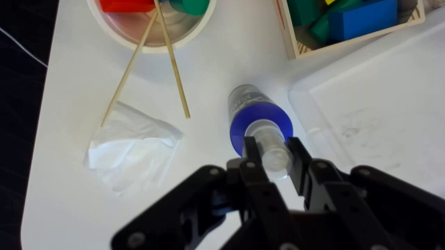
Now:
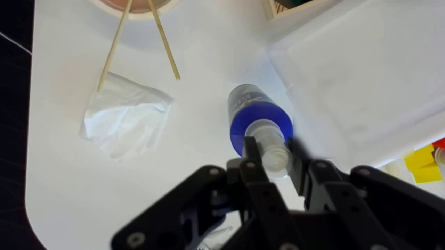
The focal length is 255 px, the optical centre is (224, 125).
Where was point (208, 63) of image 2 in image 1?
[222, 99]
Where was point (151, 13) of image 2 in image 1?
[165, 47]
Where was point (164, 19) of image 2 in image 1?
[180, 52]
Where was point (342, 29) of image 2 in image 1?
[370, 72]
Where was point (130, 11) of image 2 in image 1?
[144, 44]
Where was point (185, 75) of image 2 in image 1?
[197, 110]
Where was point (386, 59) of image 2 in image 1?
[420, 108]
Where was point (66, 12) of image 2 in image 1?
[82, 40]
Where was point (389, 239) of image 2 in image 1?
on the gripper
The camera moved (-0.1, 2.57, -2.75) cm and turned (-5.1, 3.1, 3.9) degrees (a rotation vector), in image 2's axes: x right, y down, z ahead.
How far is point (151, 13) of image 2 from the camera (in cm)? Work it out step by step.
In image 1: (165, 47)
Lens distortion: small
Without the rotation = (165, 47) rotated by (5.1, -3.1, -3.9) degrees = (142, 25)
Parallax in y = 25 - 13 = 12 px
Pixels from centre = 25 - 125 = -100 px
Depth = (focal length * move down - pixels from centre * move ahead) / parallax = (255 * 2.57 - (-100) * (-2.75)) / 12 = (655.35 - 275) / 12 = 380.35 / 12 = 31.7 cm
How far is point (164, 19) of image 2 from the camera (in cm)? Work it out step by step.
In image 1: (180, 52)
Lens distortion: small
Without the rotation = (180, 52) rotated by (5.1, -3.1, -3.9) degrees = (158, 30)
Parallax in y = 30 - 19 = 11 px
Pixels from centre = 30 - 125 = -95 px
Depth = (focal length * move down - pixels from centre * move ahead) / parallax = (255 * 2.57 - (-95) * (-2.75)) / 11 = (655.35 - 261.25) / 11 = 394.1 / 11 = 35.8 cm
